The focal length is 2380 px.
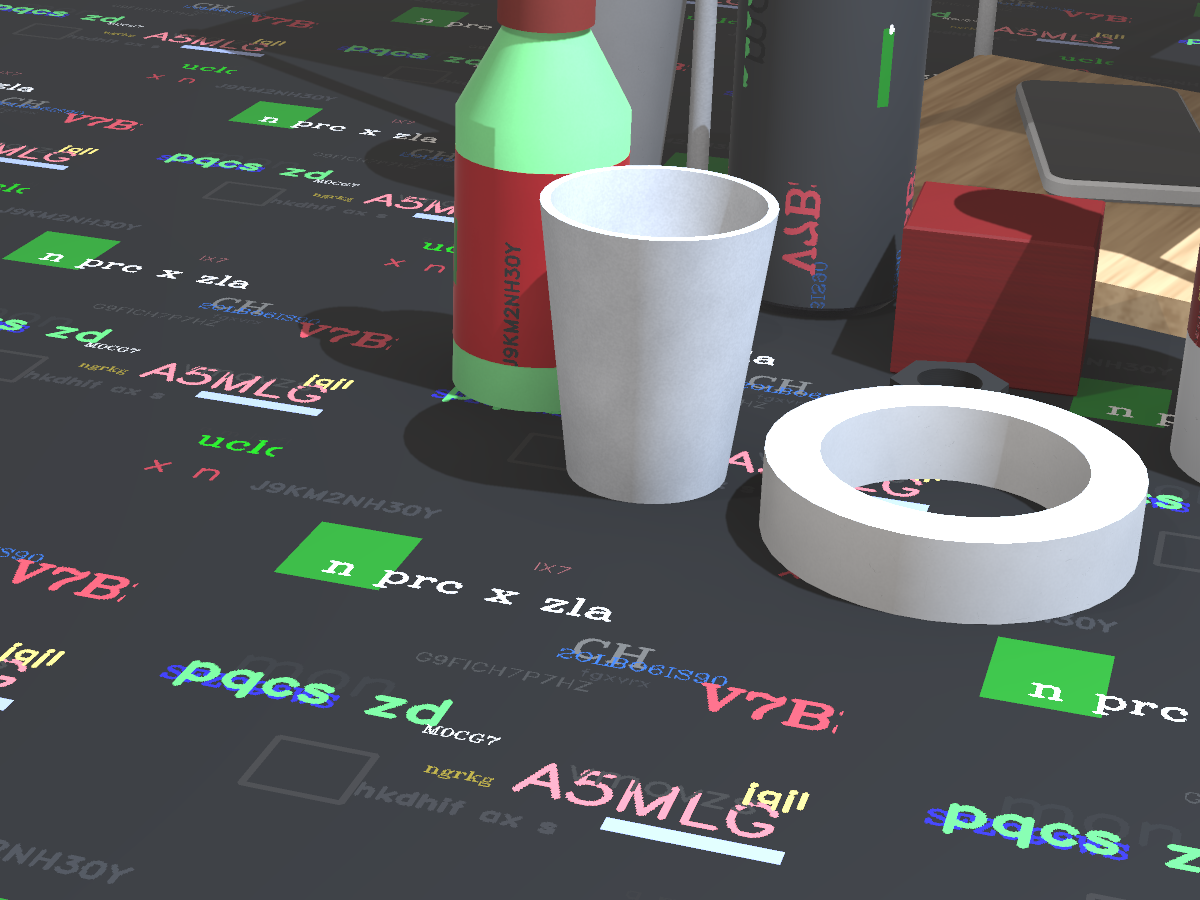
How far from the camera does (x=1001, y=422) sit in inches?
27.61

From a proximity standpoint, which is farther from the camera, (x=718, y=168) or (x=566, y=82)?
(x=718, y=168)

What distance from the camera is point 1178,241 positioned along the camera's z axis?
88.4 centimetres

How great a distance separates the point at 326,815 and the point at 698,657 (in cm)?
11.7

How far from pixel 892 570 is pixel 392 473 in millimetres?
160

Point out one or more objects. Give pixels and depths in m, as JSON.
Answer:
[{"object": "cup", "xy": [653, 322], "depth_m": 0.660}]

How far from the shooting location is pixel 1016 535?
62.6cm

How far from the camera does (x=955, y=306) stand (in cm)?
77.5

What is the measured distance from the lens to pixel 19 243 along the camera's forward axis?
87.5 cm

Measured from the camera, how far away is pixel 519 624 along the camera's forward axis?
621mm

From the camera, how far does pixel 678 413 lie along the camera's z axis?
0.676 meters

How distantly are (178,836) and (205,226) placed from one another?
1.361ft

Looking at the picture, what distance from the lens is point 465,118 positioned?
72.5 cm

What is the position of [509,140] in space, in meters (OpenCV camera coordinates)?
(-0.027, -0.093, 0.715)

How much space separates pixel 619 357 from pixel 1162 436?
0.630 feet

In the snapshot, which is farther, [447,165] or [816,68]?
[447,165]

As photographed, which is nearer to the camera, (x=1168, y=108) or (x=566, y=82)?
(x=566, y=82)

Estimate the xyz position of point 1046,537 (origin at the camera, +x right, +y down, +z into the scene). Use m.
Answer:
(0.117, 0.023, 0.625)
